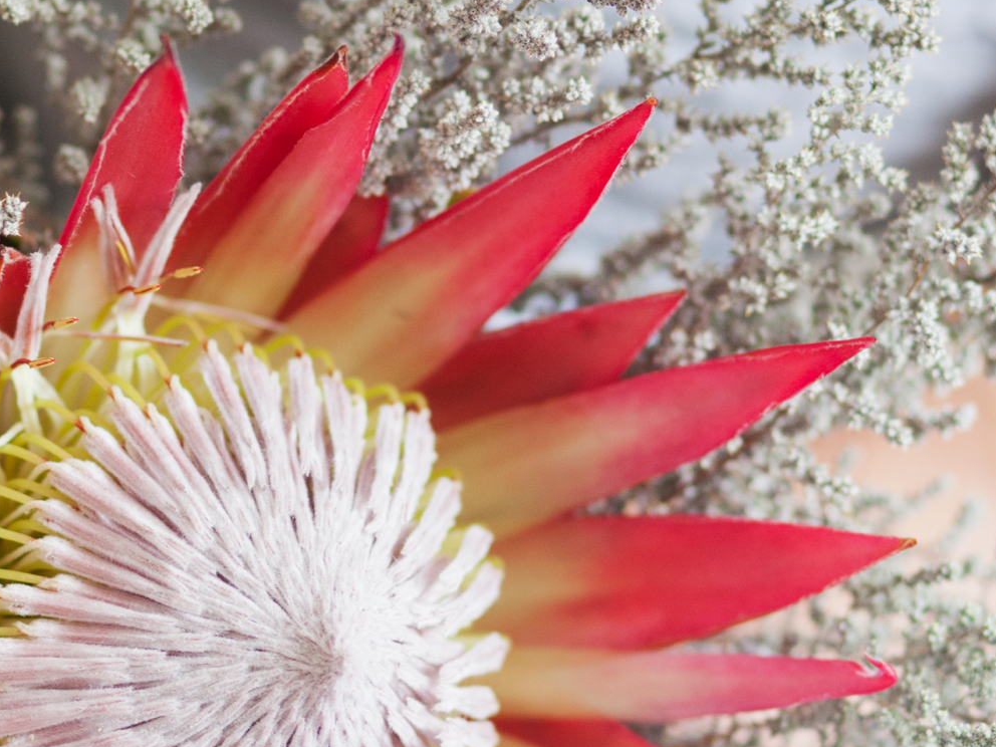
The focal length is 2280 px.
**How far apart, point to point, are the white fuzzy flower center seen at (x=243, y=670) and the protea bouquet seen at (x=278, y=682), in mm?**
5mm.

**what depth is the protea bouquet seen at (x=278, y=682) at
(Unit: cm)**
29.8cm.

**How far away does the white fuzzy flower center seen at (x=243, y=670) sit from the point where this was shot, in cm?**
29.8cm.

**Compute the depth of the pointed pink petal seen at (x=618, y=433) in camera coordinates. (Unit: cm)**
32.2cm.

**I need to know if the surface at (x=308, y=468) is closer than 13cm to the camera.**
No.

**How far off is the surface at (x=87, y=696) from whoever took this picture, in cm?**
29.5cm.

